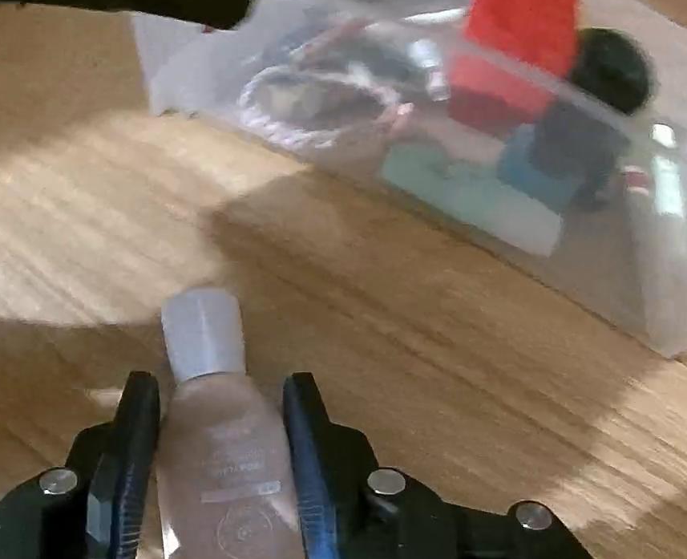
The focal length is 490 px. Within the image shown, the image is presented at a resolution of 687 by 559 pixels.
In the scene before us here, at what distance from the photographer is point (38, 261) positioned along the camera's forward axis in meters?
0.152

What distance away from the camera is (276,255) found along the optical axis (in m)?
0.169

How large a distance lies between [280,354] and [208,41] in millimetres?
118

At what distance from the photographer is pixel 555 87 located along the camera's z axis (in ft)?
0.395

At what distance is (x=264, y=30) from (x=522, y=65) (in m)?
0.085

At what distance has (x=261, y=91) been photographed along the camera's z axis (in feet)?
0.583

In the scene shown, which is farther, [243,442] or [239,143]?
[239,143]

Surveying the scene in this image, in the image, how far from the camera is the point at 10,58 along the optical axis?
23.4 centimetres

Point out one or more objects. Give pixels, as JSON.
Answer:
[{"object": "clear pinkish bottle", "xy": [234, 505]}]

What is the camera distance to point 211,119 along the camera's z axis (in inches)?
8.06

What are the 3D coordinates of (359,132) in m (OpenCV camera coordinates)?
(0.007, -0.052, 0.172)

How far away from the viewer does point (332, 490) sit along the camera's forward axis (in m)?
0.078

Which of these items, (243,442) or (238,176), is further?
(238,176)

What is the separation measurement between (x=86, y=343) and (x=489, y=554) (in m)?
0.127

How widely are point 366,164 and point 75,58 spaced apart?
18.8 cm

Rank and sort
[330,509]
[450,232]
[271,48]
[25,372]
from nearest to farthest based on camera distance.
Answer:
[330,509], [25,372], [271,48], [450,232]

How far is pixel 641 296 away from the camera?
6.08 inches

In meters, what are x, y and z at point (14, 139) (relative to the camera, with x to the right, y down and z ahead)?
(-0.152, -0.068, 0.189)
